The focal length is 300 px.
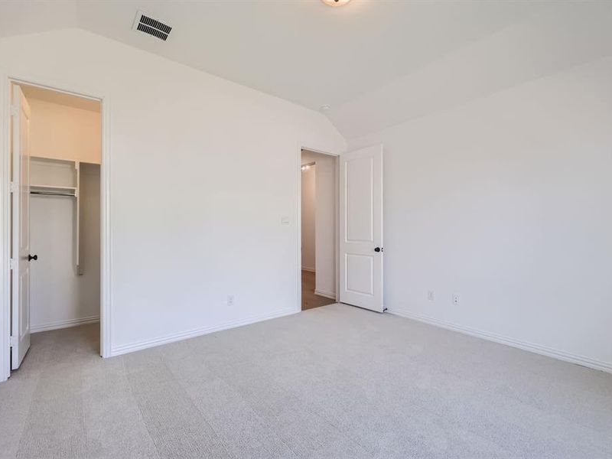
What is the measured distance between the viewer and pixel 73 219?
3696mm

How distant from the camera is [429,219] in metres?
3.66

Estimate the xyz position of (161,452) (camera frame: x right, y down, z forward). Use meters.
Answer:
(-0.74, 1.15, 1.58)

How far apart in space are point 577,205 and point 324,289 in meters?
3.58

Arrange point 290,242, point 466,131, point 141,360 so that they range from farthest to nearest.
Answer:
point 290,242
point 466,131
point 141,360

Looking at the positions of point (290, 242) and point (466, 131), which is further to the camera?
point (290, 242)

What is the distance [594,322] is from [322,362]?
2.31 m

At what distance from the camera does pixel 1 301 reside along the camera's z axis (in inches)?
91.4

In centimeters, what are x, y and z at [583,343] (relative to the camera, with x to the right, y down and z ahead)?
(237, 97, 251)

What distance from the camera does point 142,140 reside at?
2916 millimetres

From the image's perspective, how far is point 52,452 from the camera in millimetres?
1587

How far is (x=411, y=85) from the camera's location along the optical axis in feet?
11.0

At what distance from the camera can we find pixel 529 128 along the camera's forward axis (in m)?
2.82

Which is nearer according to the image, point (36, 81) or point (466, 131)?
point (36, 81)

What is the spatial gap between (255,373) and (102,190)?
6.77ft

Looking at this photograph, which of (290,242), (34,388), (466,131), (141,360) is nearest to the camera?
(34,388)

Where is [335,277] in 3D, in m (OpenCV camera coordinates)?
(0.49, 0.79, 4.96)

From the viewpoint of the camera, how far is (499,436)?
1.64 meters

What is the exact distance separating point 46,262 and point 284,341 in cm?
291

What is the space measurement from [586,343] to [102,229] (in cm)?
430

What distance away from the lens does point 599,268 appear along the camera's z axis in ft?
8.01

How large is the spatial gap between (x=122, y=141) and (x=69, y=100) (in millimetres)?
1288

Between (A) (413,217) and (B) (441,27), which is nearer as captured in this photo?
(B) (441,27)
